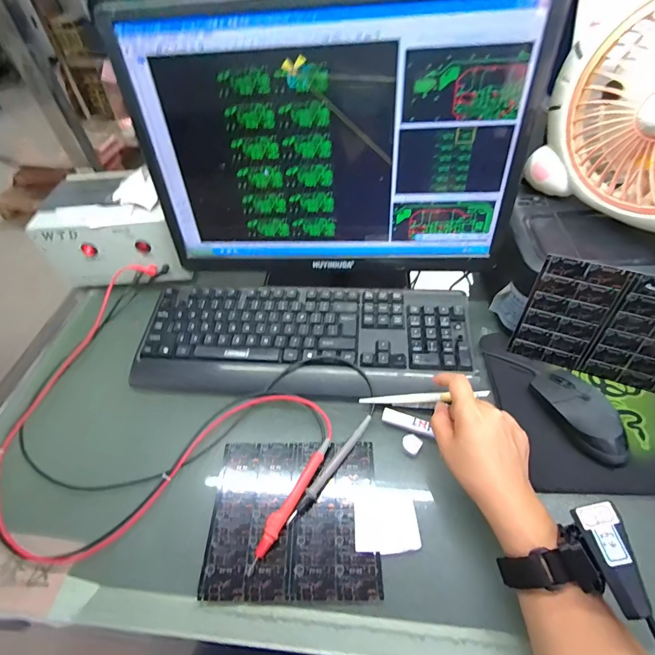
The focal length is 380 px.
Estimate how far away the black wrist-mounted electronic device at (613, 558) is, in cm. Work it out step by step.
Edge pixels: (601, 501), (653, 632)
Actual size ≈ 10.3 cm
Size in the image = √((653 − 601)² + (632 − 501)²) = 141 px
Depth = focal length × actual size ÷ size in the image = 380 × 10.3 ÷ 141 = 27.8 cm
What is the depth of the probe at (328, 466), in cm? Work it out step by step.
Edge pixels: (368, 413), (290, 524)
Actual size ≈ 14.7 cm
Size in the image = √((368 − 290)² + (524 − 413)²) = 136 px
Depth = focal length × actual size ÷ size in the image = 380 × 14.7 ÷ 136 = 41.1 cm
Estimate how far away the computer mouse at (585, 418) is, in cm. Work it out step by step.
Edge pixels: (549, 370), (625, 465)
Actual size ≈ 13.5 cm
Size in the image = √((625 − 549)² + (465 − 370)²) = 122 px
Depth = focal length × actual size ÷ size in the image = 380 × 13.5 ÷ 122 = 42.0 cm
